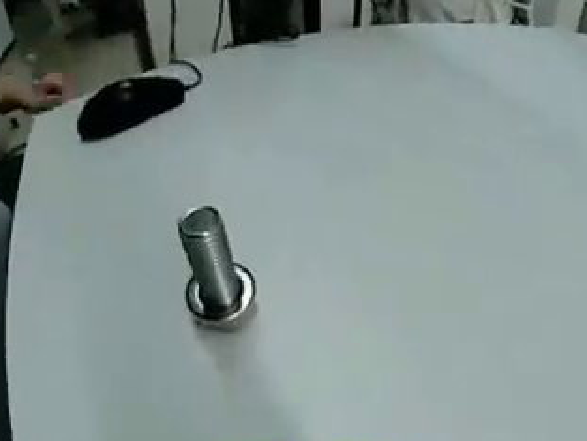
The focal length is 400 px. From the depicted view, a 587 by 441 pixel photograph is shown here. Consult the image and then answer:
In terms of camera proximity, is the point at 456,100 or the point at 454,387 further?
the point at 456,100

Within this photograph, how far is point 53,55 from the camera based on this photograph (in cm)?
311.7

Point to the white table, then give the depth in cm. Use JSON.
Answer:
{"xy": [516, 246], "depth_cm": 23.5}

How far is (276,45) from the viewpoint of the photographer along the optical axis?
479 millimetres

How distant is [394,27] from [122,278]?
0.528 meters

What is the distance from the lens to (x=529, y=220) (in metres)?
0.252

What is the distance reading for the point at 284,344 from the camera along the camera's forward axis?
19.3 cm

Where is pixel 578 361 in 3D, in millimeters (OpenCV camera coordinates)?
(164, 74, 174)

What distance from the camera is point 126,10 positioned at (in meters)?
3.308

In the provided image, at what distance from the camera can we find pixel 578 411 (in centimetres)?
15.3

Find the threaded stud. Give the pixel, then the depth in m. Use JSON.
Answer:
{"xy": [212, 267], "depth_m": 0.169}

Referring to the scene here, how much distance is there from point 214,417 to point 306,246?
0.114m

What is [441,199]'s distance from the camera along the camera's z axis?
26.6 centimetres

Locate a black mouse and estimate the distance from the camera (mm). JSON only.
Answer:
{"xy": [130, 104], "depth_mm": 351}

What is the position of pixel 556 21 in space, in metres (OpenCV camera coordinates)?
(2.331, -1.926, 2.697)

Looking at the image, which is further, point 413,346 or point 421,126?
point 421,126

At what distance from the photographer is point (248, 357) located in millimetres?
189

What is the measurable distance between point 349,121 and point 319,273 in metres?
0.169

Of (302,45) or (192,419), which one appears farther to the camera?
(302,45)

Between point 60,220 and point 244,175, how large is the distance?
0.148m
